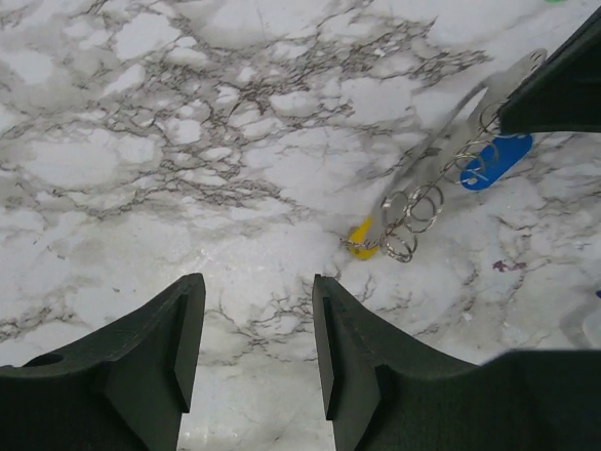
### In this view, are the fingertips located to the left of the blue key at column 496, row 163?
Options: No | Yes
Yes

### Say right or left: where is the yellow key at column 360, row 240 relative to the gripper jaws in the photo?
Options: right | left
right

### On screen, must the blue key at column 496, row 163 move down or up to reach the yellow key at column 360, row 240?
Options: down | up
down

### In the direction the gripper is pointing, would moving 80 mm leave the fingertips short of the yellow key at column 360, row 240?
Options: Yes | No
Yes

